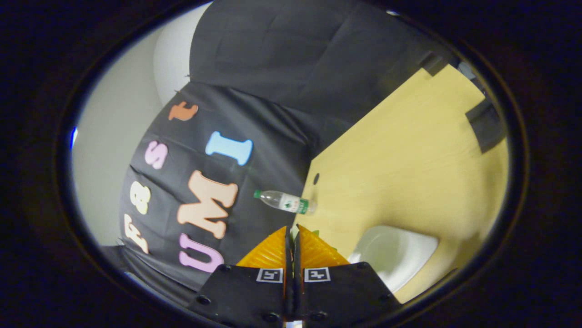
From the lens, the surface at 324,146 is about 100.4 centimeters away.
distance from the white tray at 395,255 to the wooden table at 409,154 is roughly 18.5 centimeters
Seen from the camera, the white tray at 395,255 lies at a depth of 13.4 centimeters.
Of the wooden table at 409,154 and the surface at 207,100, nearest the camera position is the wooden table at 409,154.
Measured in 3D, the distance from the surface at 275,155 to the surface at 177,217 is 76.9 centimeters.
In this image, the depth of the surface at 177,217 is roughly 64.6 centimeters.
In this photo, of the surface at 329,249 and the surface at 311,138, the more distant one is the surface at 311,138.
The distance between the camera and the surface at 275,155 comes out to 88.0 centimeters.
